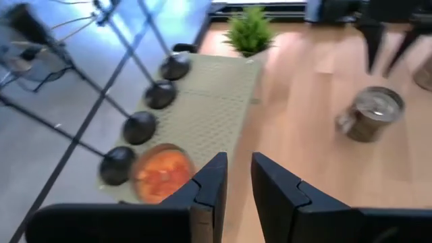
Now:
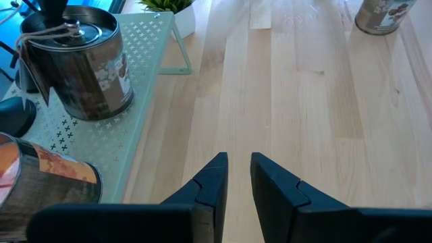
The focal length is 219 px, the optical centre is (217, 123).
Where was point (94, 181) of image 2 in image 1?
hidden
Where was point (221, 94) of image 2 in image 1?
[285, 124]
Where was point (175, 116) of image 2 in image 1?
[245, 137]
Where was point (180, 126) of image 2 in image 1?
[249, 146]
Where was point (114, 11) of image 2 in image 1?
[198, 42]
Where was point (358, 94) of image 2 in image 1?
[410, 143]
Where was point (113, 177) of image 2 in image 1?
hidden
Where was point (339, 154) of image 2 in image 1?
[388, 193]
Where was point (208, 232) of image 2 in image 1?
on the gripper
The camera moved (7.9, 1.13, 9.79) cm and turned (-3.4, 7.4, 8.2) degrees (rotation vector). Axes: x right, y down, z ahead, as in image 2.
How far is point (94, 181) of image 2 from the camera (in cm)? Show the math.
Same point in image 1: hidden, so can't triangulate
Depth by eye ≈ 21.9 cm
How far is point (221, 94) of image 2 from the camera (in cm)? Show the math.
Same point in image 1: (285, 124)
Lens distortion: small
Without the rotation = (285, 124) rotated by (3.4, -7.4, -8.2) degrees = (254, 104)
Disparity in x = 254 − 221 = 33 px
Pixels from centre = 254 − 217 = 37 px
Depth = (focal length × move right − pixels from centre × move ahead) / disparity = (219 × 7.9 − 37 × 9.79) / 33 = (1730.1 − 362.23) / 33 = 1367.87 / 33 = 41.5 cm
